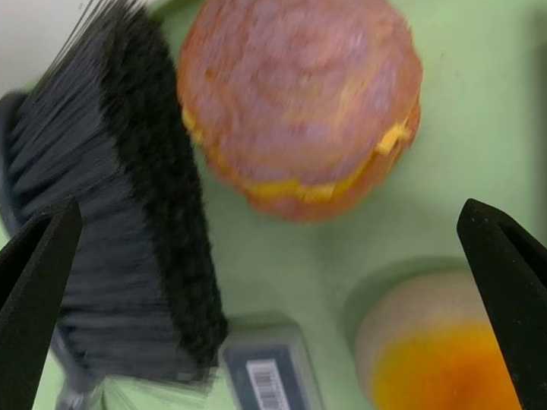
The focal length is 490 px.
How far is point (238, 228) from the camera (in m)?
0.207
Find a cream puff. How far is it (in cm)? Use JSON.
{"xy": [301, 86], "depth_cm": 12.4}
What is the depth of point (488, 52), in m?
0.155
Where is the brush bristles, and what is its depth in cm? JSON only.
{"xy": [115, 210], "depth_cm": 16.6}
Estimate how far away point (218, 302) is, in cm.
21.7
